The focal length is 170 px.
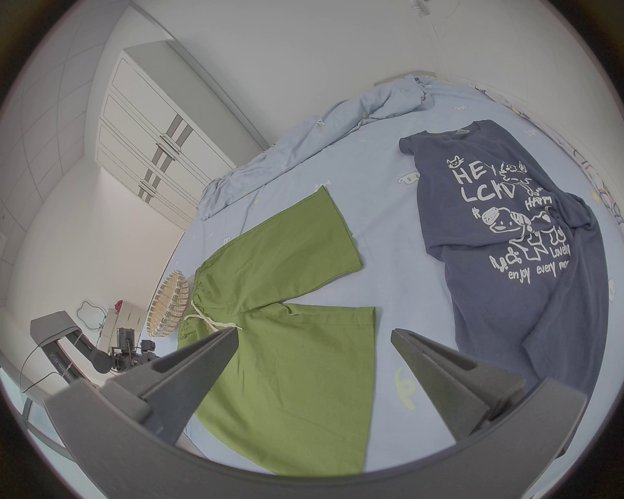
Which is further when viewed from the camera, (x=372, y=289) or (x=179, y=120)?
(x=179, y=120)

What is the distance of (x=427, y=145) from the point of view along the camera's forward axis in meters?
0.272

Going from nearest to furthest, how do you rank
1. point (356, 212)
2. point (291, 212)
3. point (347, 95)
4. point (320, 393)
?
point (320, 393), point (356, 212), point (291, 212), point (347, 95)

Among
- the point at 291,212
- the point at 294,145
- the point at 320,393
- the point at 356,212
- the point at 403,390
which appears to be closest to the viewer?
the point at 403,390

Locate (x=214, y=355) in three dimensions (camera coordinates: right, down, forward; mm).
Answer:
(-44, 49, 63)

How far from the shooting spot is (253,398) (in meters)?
0.208

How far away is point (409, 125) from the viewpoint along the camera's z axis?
0.398 metres

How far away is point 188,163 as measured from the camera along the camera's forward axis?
1167 millimetres

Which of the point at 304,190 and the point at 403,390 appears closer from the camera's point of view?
the point at 403,390

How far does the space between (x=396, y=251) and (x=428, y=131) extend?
383 millimetres

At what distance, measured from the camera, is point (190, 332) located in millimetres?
349

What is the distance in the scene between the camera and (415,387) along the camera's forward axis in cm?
13.4

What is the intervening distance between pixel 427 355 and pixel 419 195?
283mm

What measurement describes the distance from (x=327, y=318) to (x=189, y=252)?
0.894 metres

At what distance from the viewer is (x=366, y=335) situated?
0.190 metres

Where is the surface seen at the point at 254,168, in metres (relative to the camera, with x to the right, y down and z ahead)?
(-0.272, -0.383, 0.731)

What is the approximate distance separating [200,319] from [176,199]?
1837 millimetres

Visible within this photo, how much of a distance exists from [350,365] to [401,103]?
74.5 cm

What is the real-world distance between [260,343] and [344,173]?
0.432m

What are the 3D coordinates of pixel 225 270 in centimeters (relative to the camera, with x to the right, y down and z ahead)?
(-24.4, 5.9, 44.2)

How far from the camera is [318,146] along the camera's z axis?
0.578 metres

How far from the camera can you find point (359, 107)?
50.7 centimetres

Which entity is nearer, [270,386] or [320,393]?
[320,393]
